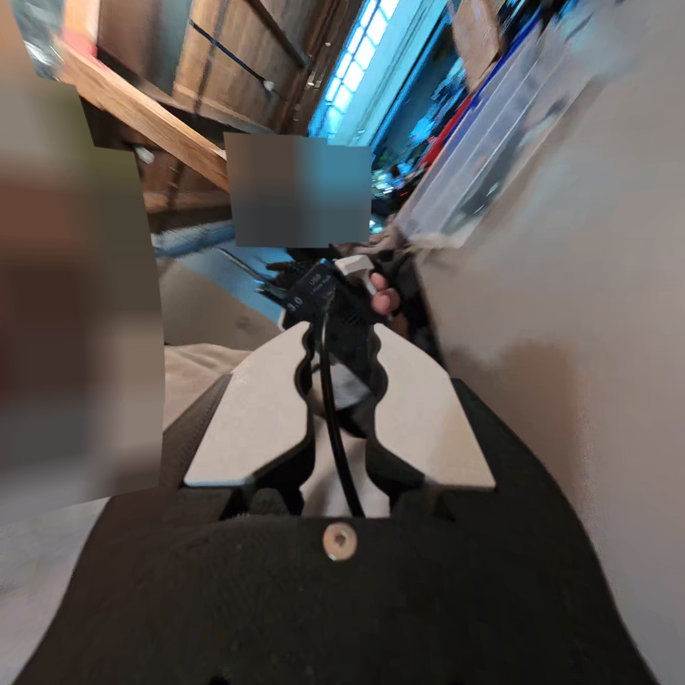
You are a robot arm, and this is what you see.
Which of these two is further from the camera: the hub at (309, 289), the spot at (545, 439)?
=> The hub at (309, 289).
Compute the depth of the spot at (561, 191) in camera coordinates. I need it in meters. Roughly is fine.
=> 0.31 m.
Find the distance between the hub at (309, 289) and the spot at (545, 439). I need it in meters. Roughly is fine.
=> 0.17 m.
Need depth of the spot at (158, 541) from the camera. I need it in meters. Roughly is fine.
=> 0.05 m.
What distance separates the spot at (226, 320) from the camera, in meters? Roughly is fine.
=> 4.46 m.
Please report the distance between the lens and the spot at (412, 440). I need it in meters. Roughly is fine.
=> 0.07 m.
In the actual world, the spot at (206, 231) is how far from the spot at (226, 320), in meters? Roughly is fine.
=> 1.48 m.
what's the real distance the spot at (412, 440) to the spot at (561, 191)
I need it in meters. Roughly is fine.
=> 0.37 m.
